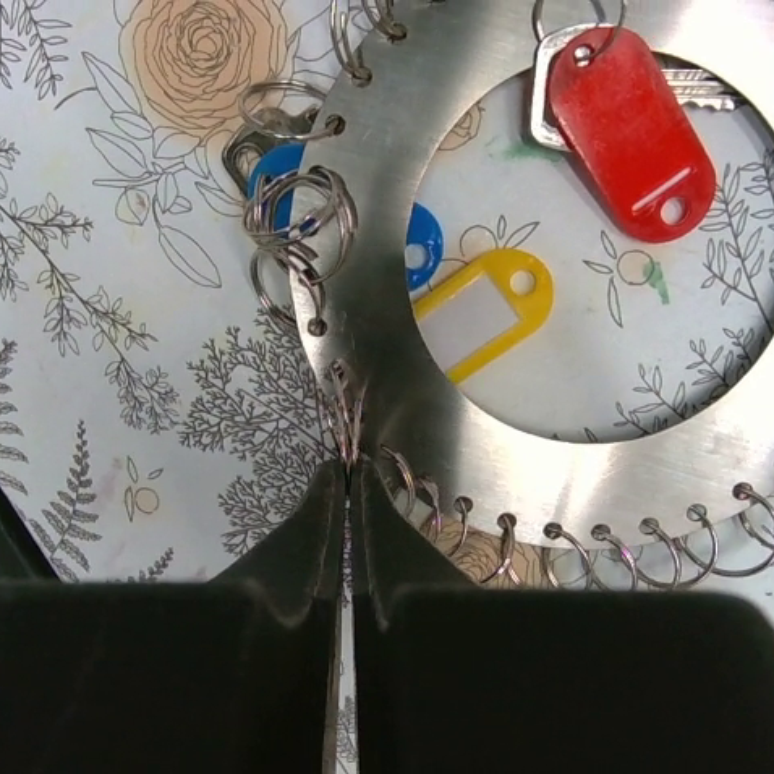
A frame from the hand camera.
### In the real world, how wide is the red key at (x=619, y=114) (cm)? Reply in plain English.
I'd say 2.3 cm.

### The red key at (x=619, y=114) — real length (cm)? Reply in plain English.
4.9 cm end to end.

